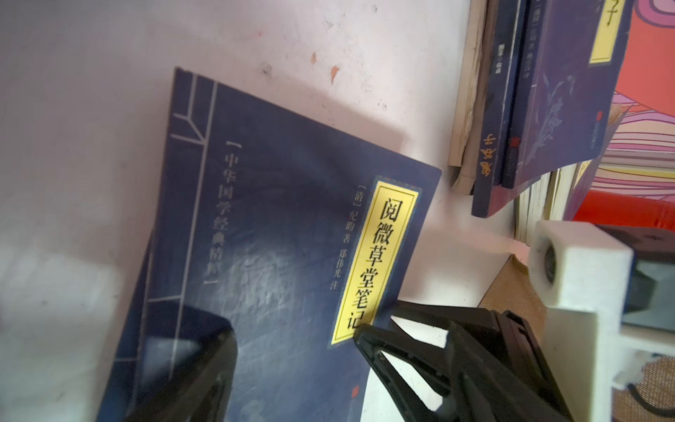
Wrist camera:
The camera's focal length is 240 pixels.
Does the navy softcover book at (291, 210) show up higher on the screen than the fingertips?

Yep.

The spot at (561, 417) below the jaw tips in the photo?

Yep.

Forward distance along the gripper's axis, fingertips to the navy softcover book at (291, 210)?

Around 2.5 centimetres to go.

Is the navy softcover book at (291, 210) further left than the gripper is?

Yep

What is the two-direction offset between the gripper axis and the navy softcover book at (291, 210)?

The gripper should go 2.0 centimetres to the left and 4.3 centimetres up.

